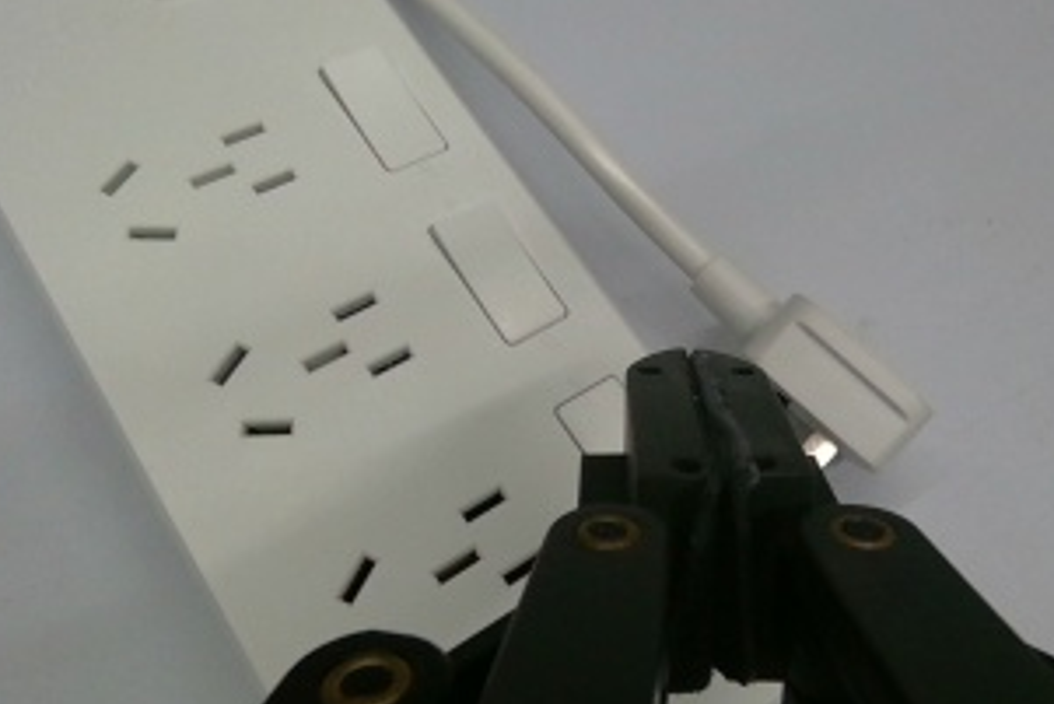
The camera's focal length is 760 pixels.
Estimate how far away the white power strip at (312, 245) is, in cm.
13.9
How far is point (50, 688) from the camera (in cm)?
12.9
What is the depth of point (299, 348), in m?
0.134
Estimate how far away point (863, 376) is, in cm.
14.0
